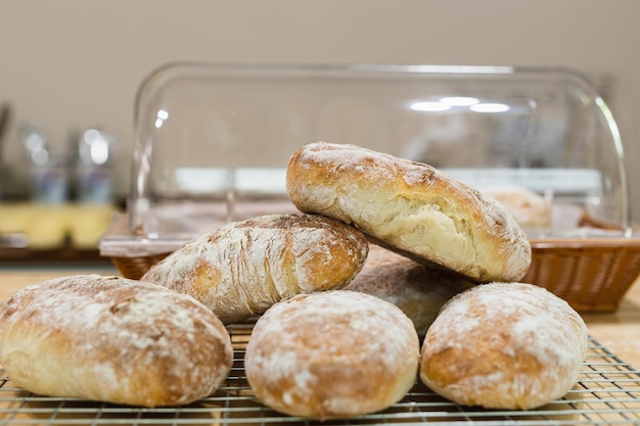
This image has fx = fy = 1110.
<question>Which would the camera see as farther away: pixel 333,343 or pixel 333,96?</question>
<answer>Of pixel 333,343 and pixel 333,96, the camera is farther from pixel 333,96.</answer>
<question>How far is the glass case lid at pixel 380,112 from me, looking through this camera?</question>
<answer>The depth of the glass case lid at pixel 380,112 is 43.2 inches.</answer>
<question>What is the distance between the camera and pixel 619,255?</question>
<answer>Looking through the camera, pixel 619,255 is about 36.1 inches away.</answer>
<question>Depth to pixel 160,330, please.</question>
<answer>In this image, the depth of pixel 160,330 is roughly 28.1 inches.</answer>
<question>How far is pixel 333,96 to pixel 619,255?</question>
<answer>The distance of pixel 333,96 from pixel 619,255 is about 13.2 inches.</answer>
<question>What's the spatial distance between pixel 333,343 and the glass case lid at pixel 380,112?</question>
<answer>The Euclidean distance from pixel 333,343 to the glass case lid at pixel 380,112 measures 17.5 inches.</answer>
